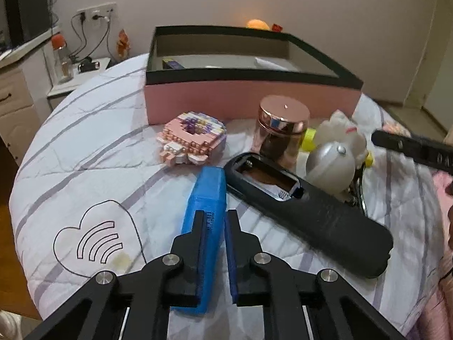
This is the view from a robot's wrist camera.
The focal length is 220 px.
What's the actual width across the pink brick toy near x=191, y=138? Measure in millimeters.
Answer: Side to side, the width of the pink brick toy near x=191, y=138 is about 58 mm.
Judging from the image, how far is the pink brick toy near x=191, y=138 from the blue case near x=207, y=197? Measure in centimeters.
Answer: As the crow flies, the pink brick toy near x=191, y=138 to the blue case near x=207, y=197 is 5.5 cm.
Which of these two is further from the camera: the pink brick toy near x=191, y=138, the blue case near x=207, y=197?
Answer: Between the blue case near x=207, y=197 and the pink brick toy near x=191, y=138, the one that lies farther from the camera is the pink brick toy.
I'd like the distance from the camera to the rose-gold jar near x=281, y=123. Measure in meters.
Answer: From the lens, the rose-gold jar near x=281, y=123 is about 0.160 m away.
